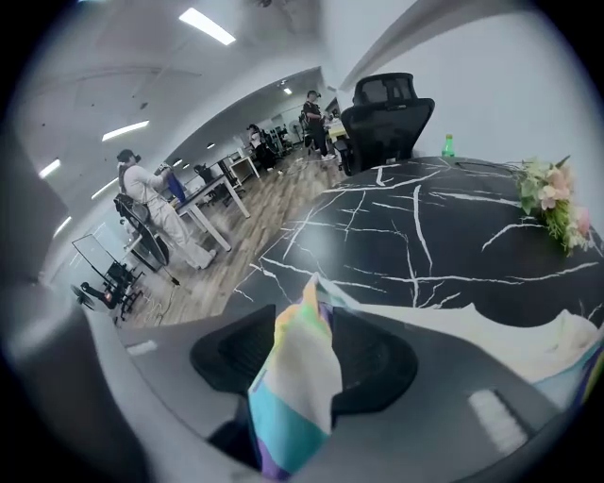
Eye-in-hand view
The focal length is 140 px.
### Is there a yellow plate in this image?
No.

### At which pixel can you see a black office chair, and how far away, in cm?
(387, 118), 53 cm

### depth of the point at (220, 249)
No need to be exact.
175 cm.

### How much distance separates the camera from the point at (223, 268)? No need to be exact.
143 cm.

